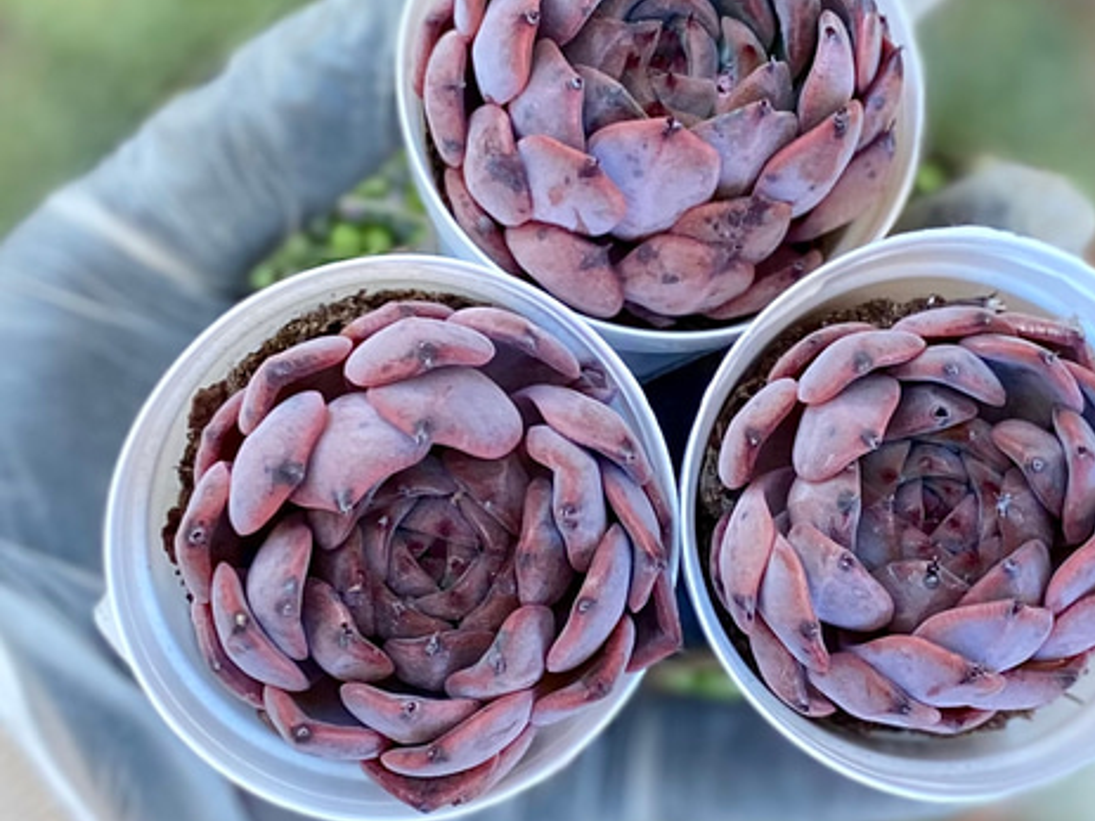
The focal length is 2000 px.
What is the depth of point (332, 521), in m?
0.232
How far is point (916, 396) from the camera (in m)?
0.242
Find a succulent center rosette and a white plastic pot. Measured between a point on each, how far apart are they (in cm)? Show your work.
Succulent center rosette: at (422, 545), depth ≈ 23.6 cm
White plastic pot: at (164, 597), depth ≈ 25.2 cm
Gap across the image ≈ 3.6 cm
Depth gap = 25.2 - 23.6 = 1.6 cm
Total distance = sqrt(gap across the image^2 + depth gap^2) = sqrt(3.6^2 + 1.6^2) = 3.9 cm
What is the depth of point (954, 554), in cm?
24.0
